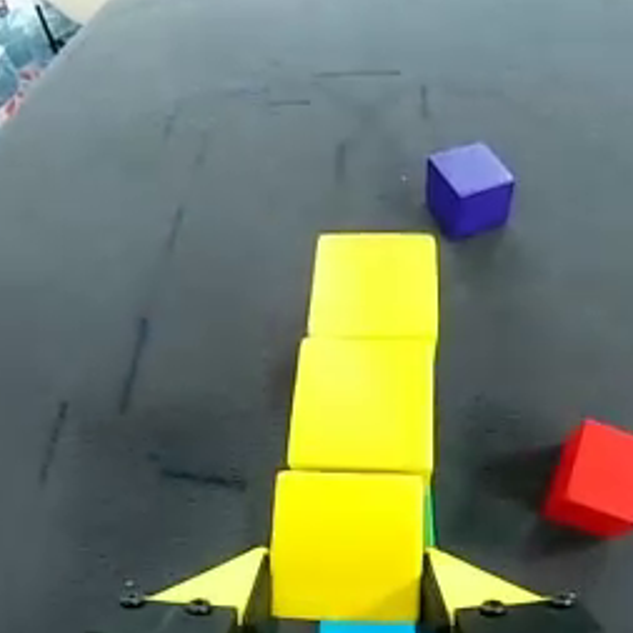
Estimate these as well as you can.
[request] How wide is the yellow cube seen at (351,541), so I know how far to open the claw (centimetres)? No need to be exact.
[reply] That'd be about 3 centimetres.
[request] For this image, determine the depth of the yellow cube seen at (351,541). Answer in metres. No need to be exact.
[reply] The camera is 0.10 metres from the yellow cube seen at (351,541).
